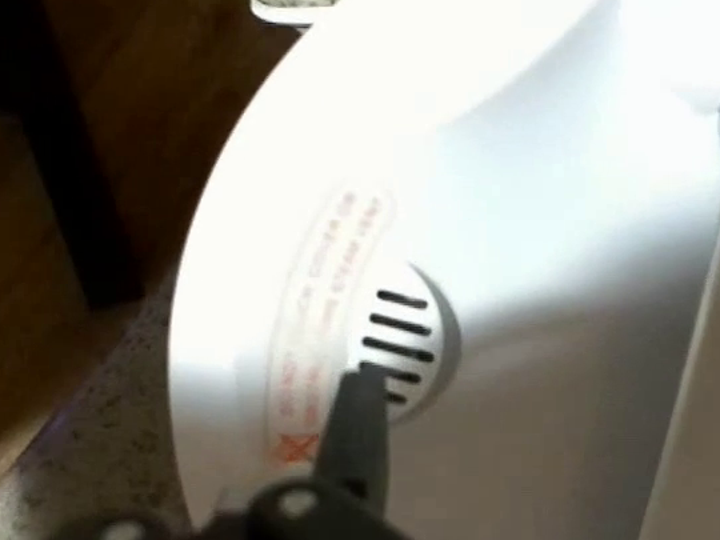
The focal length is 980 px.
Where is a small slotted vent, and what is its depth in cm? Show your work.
Position in the image: (395, 326)
Edge pixels: (366, 297), (437, 384)
Size in pixels = sqrt((437 - 366)**2 + (384 - 297)**2) = 112 px
Actual size ~ 2.6 cm
Depth = focal length * actual size / size in pixels = 980 * 2.6 / 112 = 22.8 cm
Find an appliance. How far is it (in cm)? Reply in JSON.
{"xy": [703, 159], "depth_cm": 21.7}
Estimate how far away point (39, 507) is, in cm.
50.2
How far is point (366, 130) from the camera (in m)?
0.22
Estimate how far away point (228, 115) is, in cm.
136.0
